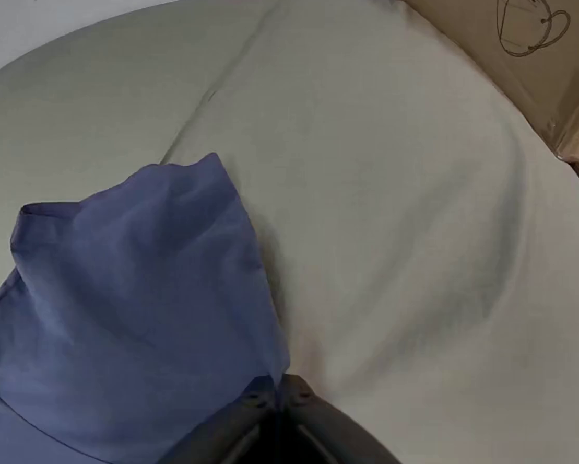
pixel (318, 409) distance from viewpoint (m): 0.076
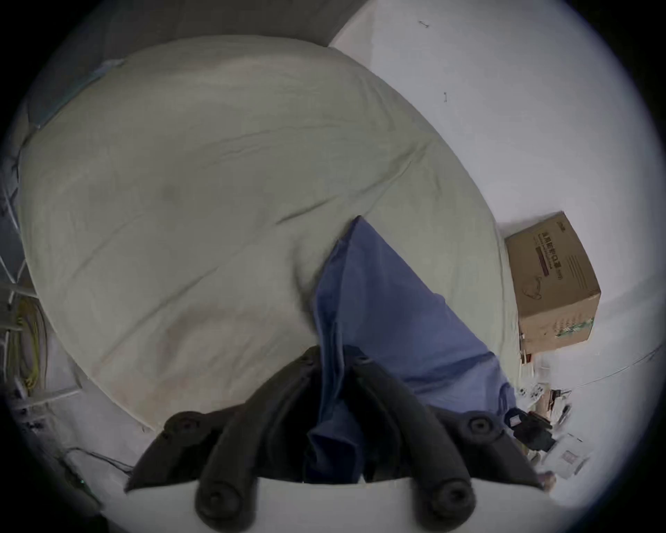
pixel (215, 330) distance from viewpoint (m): 0.091
